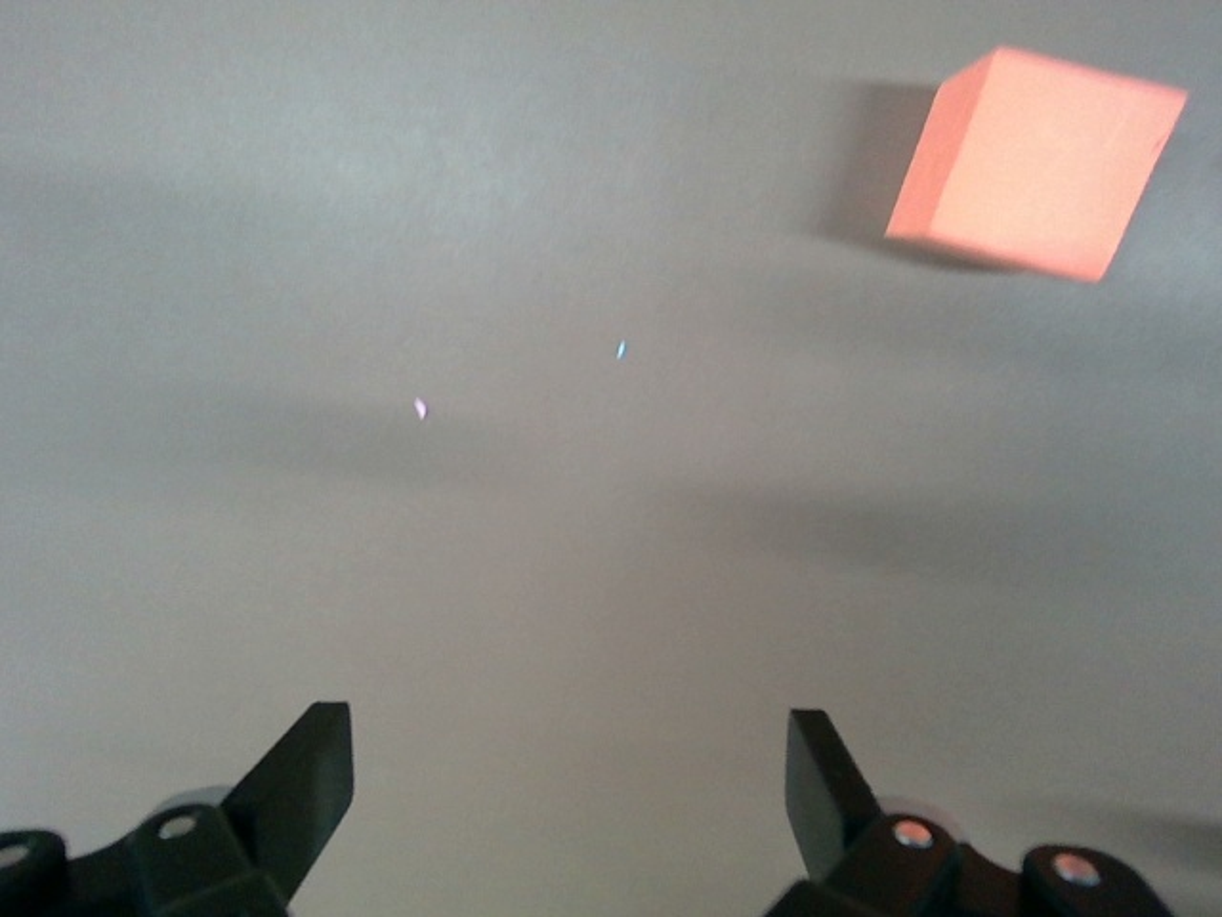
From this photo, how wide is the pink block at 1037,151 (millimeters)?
78
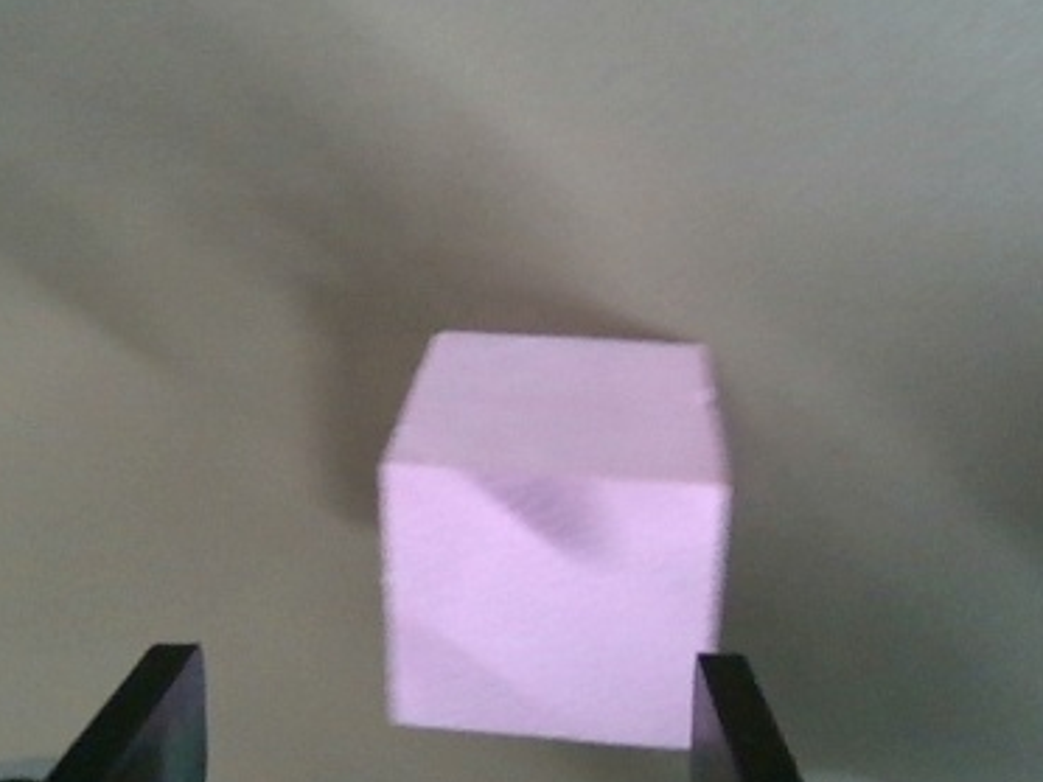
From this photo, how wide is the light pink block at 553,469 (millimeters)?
60
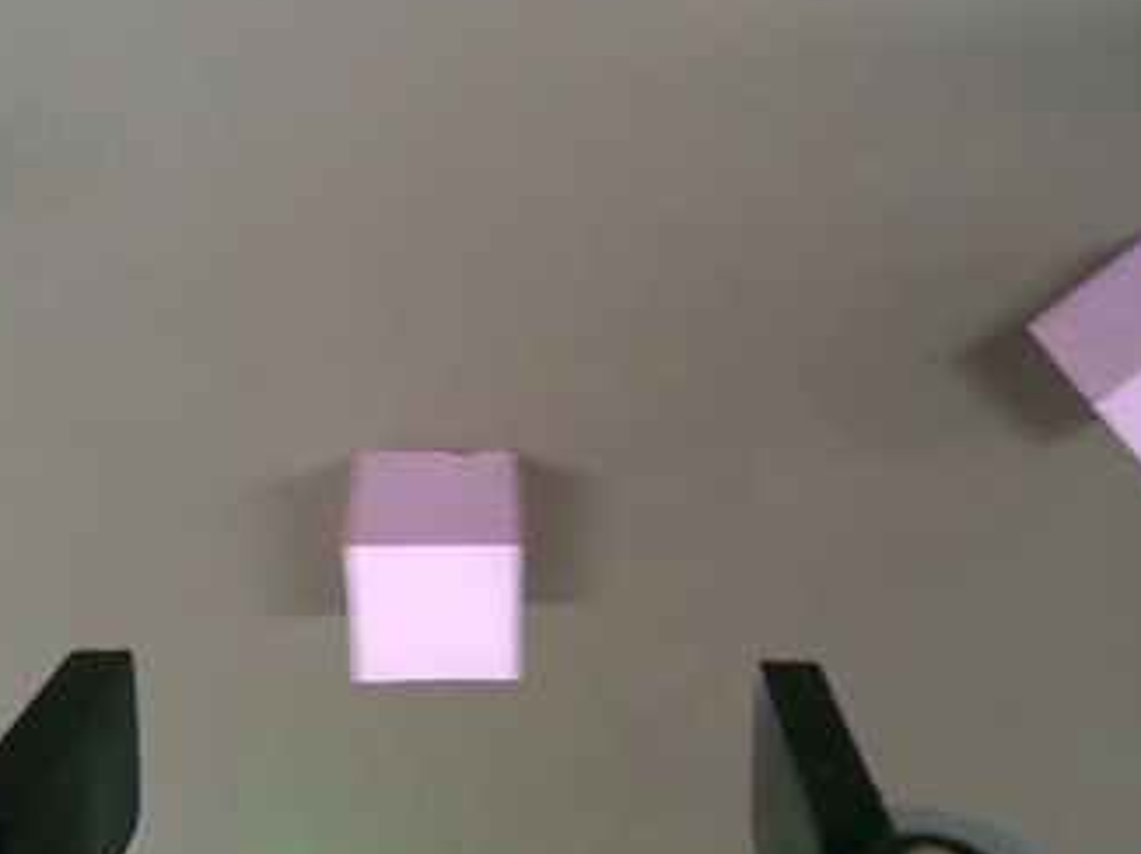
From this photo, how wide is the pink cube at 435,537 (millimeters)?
61
